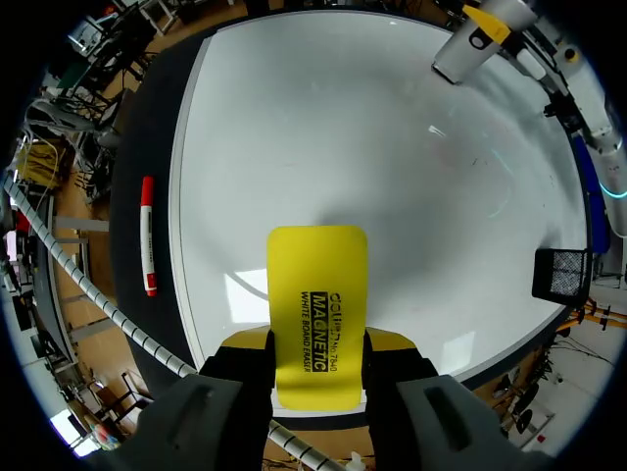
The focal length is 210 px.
Question: Along the viewing direction, how far away is the spot at x=319, y=241?
(A) 9.5 cm (B) 2.7 cm (C) 17.6 cm (D) 5.1 cm
Answer: A

Question: Of the two, the spot at x=193, y=185 and the yellow eraser @ x=315, y=285, which is closest to the camera?
(A) the spot at x=193, y=185 (B) the yellow eraser @ x=315, y=285
Answer: B

Question: Camera-to-spot at x=455, y=324 range?
(A) 34.3 cm (B) 9.0 cm (C) 17.6 cm (D) 67.1 cm
Answer: C

Question: Say whether the spot at x=198, y=107 is located less than 30 cm from the camera that shot this.
(A) Yes (B) No
Answer: A

